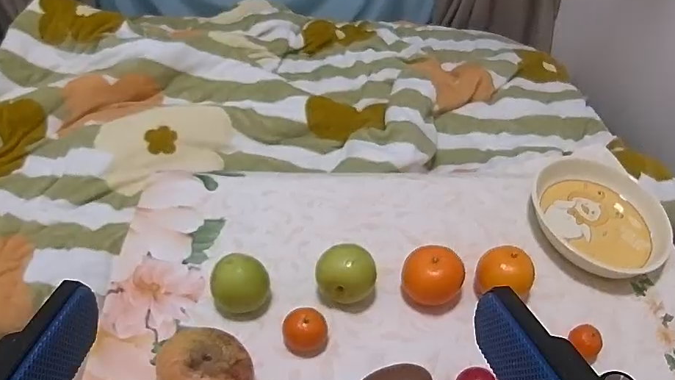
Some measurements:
Which vertical edge of the frame is the closest one to the yellow cartoon plate near x=595, y=213, right or left? Answer in JSON.
Answer: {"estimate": "right"}
If you stood where the camera is, facing the same way, which way, right or left, would you turn your head to look straight at the yellow cartoon plate near x=595, y=213? Answer in JSON.
Answer: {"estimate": "right"}
